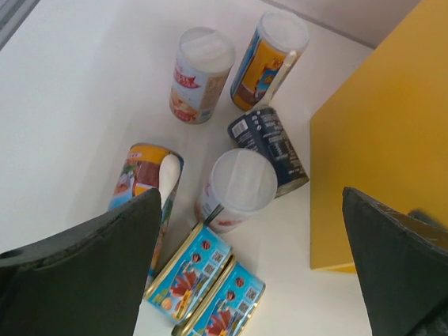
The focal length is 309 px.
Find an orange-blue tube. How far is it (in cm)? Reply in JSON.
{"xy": [269, 59], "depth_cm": 37.3}
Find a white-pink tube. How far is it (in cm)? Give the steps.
Location: (201, 74)
Edge pixels: (173, 69), (226, 82)
Span in pixels = √((226 - 173)² + (82 - 69)²) = 55 px
True span ≈ 6.2 cm
Depth = focal length · true span / span in pixels = 309 · 6.2 / 55 = 34.8 cm
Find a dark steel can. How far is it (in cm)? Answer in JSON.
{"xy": [269, 150], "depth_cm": 37.8}
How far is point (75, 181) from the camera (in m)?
0.362
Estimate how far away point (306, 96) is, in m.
0.530
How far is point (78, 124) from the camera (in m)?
0.390
